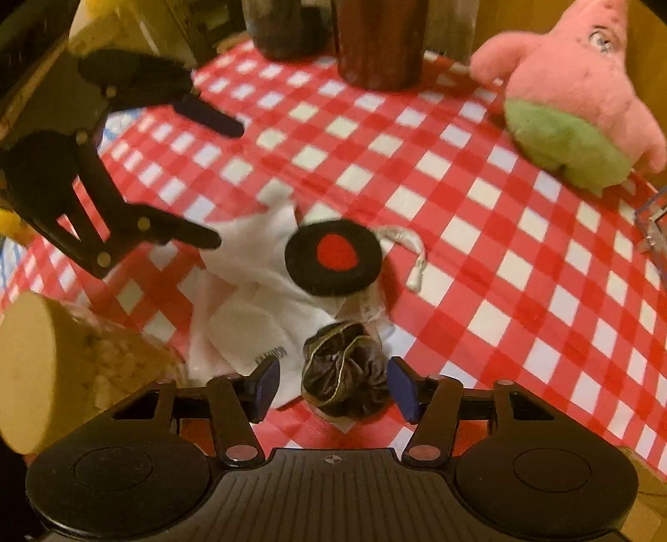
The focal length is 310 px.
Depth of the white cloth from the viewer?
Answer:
21.4 cm.
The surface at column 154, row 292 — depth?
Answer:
24.8 cm.
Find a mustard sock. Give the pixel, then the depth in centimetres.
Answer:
I don't see the mustard sock anywhere in the frame.
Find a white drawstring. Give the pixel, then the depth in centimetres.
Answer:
column 414, row 280, 22.1 cm
